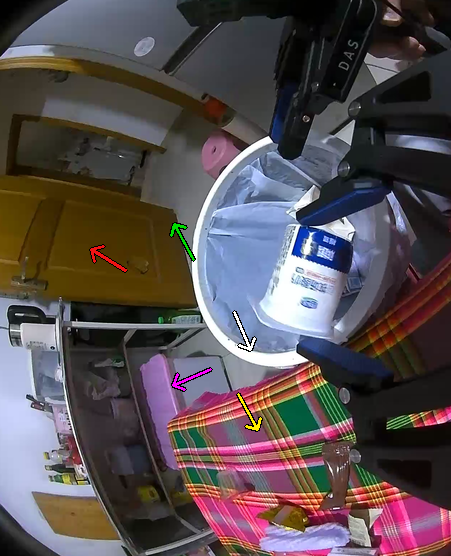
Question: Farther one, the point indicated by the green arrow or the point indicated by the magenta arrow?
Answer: The point indicated by the green arrow is deeper.

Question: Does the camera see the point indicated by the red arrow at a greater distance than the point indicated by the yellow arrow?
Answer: yep

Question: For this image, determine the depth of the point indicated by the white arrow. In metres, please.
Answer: It's 0.206 metres away.

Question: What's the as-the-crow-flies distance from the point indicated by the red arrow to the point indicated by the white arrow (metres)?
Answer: The distance is about 1.067 metres.

